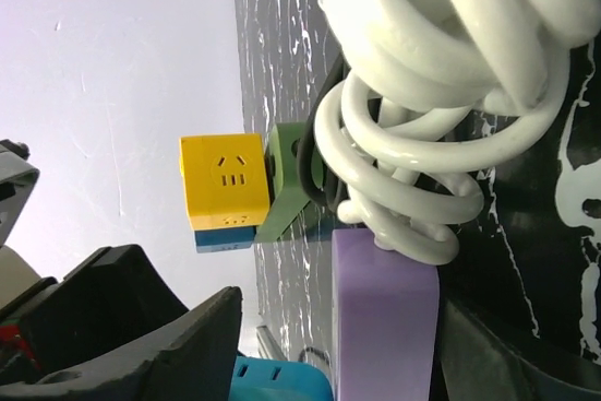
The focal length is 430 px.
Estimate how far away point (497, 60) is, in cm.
6.7
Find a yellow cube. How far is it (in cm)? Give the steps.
Pixel: (223, 167)
Endpoints: (221, 136), (229, 226)
Span in pixels = sqrt((229 - 221)^2 + (226 - 136)^2) = 90 px
Real span: about 6.9 cm
Distance = focal length * real span / span in pixels = 430 * 6.9 / 90 = 33.0 cm
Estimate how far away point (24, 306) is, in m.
0.148
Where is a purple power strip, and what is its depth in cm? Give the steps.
Pixel: (385, 292)
Endpoints: (335, 364), (431, 364)
Span in pixels = 431 - 335 = 96 px
Real span: about 3.1 cm
Distance = focal length * real span / span in pixels = 430 * 3.1 / 96 = 13.9 cm
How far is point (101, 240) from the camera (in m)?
0.716
